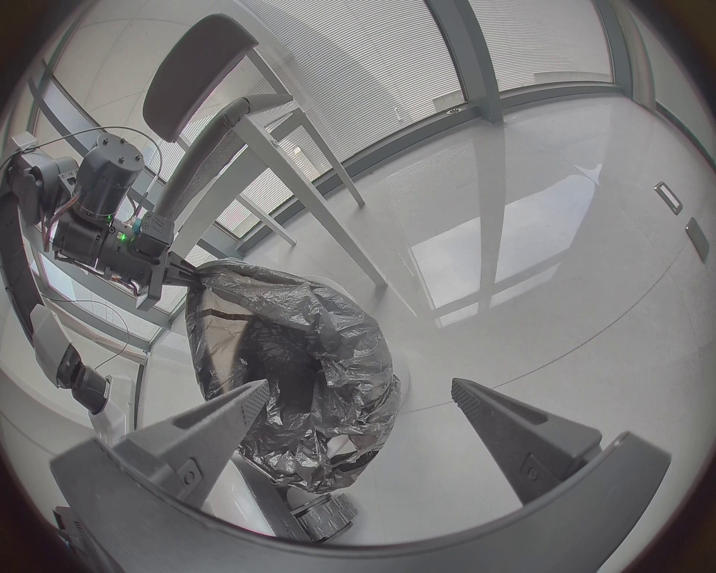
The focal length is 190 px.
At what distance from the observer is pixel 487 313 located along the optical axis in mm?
323

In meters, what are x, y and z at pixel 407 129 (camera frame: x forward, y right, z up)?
(0.693, 0.220, 0.692)

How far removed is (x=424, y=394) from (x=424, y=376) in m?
0.034

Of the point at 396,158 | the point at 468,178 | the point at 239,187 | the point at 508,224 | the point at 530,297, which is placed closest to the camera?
the point at 239,187

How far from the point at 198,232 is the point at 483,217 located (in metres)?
0.614

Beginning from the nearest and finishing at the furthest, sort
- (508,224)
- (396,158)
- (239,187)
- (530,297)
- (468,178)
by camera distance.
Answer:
(239,187), (530,297), (508,224), (468,178), (396,158)

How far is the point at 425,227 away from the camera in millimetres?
491

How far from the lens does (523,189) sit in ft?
1.245

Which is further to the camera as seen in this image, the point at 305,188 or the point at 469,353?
the point at 469,353

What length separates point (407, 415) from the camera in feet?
1.029

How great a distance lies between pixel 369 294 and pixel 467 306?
23.3 centimetres

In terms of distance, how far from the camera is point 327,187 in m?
0.829

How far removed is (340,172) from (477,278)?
1.718ft

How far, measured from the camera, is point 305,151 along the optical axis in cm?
75.8

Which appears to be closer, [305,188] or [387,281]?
[305,188]

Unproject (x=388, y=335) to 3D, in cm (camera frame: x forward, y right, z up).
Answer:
(41.1, 6.8, -10.7)

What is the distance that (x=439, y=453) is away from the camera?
0.253 meters

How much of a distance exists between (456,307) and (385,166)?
2.209 feet

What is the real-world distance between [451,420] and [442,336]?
0.155m

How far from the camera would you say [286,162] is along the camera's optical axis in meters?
0.222

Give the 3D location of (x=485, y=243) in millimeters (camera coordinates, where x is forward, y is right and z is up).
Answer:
(383, 291, 99)

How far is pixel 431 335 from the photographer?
1.195 feet

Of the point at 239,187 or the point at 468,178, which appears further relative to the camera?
the point at 468,178
